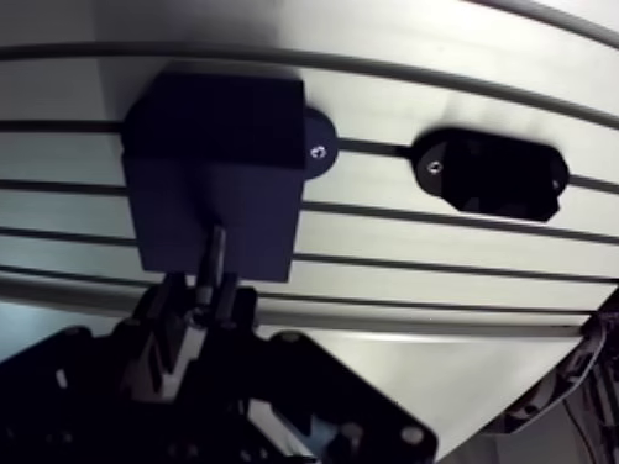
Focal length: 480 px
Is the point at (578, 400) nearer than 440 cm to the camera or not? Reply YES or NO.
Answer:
YES.
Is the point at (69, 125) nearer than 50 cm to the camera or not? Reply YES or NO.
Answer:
YES.
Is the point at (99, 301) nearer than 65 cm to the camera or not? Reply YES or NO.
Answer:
YES.
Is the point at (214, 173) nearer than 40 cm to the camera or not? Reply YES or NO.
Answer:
YES.
